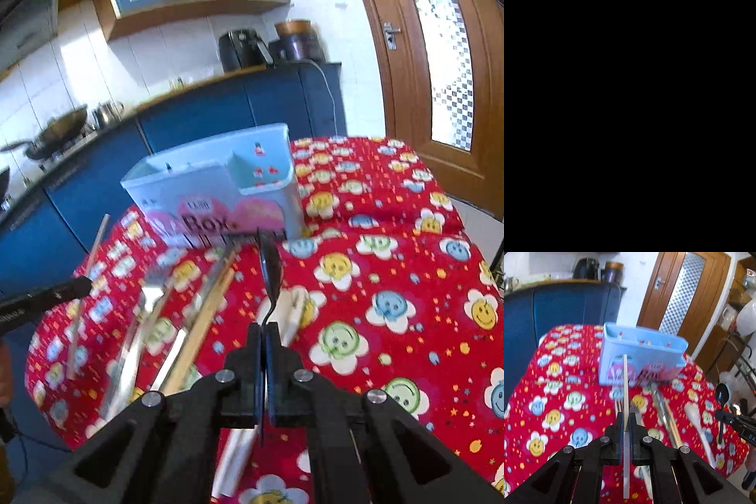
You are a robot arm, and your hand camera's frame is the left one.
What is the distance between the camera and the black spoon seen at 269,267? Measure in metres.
0.125 m
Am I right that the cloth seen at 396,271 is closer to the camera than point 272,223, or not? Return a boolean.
True
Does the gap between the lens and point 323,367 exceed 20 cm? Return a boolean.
False
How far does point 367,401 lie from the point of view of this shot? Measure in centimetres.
5.8 cm
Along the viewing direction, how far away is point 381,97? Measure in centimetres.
104.7 cm
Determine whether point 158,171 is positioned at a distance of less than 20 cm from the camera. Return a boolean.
False
